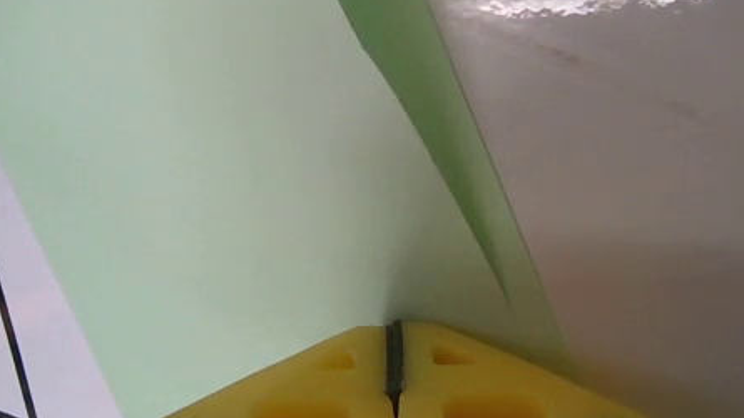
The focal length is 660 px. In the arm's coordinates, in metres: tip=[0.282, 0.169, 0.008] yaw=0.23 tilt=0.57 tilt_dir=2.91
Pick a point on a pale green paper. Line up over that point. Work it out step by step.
Pale green paper: at (236, 196)
Where the gripper would land: (403, 355)
Gap right in the picture ≈ -0.029 m
Gap up in the picture ≈ 0.020 m
Picture right, in the arm's axes = (cos(yaw), sin(yaw)) = (cos(0.23), sin(0.23)) = (0.974, 0.228)
Picture up, in the arm's axes = (-sin(yaw), cos(yaw)) = (-0.228, 0.974)
Move = gap right * picture right + gap up * picture up = -0.029 * (0.974, 0.228) + 0.020 * (-0.228, 0.974) = (-0.033, 0.013) m
Goal = tip + move = (0.282, 0.169) + (-0.033, 0.013) = (0.249, 0.182) m
Length of the move = sqrt((-0.033)^2 + 0.013^2) = 0.035 m
Already lined up (within 0.02 m)? 0.035 >= 0.02, so no
